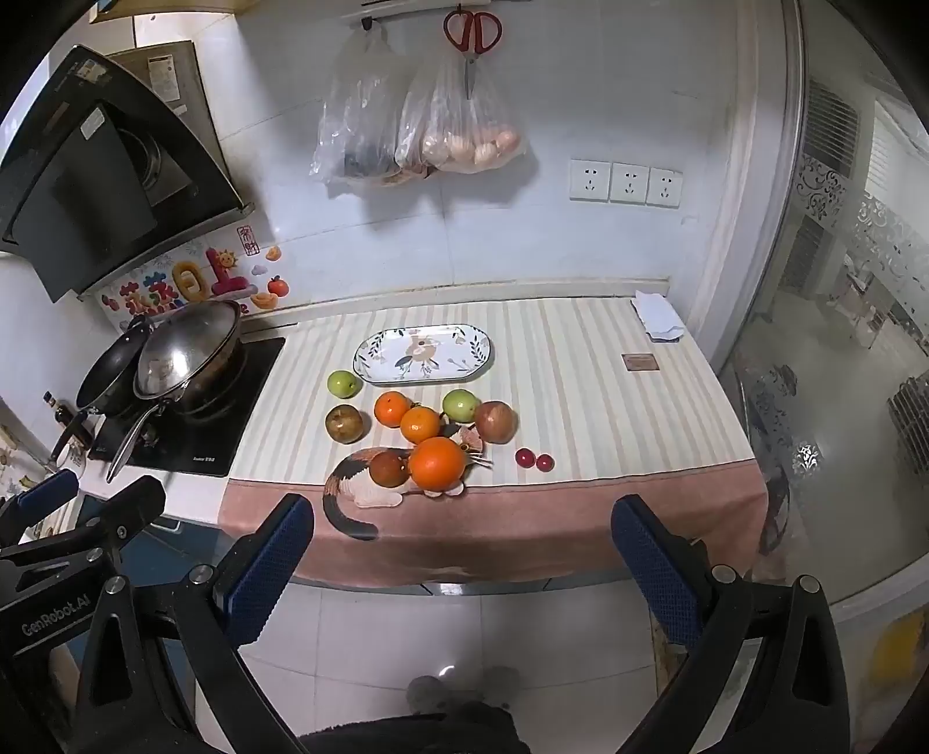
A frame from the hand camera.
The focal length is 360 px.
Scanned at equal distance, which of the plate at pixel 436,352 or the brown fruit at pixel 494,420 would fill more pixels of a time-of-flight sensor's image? the plate
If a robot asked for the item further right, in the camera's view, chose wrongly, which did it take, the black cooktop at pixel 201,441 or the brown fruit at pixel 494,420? the black cooktop
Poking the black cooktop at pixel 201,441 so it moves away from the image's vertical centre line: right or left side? right
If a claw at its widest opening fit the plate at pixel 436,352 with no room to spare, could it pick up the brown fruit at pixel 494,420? yes
